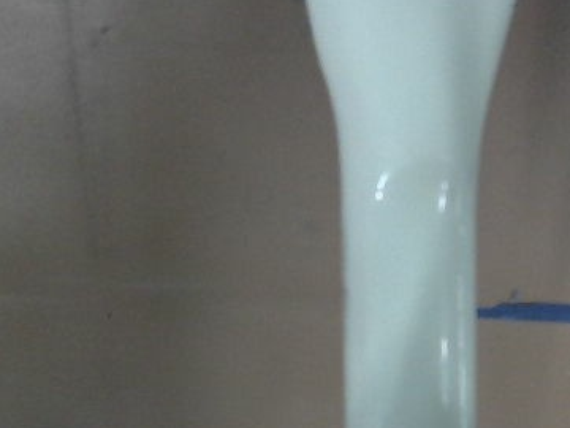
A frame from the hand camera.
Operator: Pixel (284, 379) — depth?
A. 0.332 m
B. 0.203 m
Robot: A
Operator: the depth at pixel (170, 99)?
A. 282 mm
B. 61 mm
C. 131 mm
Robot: A
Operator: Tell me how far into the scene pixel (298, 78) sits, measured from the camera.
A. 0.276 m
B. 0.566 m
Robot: A
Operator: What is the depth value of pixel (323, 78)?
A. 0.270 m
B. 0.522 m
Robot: A
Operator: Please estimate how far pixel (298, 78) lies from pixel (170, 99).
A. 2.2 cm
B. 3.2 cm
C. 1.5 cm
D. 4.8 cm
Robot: D
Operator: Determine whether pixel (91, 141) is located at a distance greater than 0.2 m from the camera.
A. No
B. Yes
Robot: B
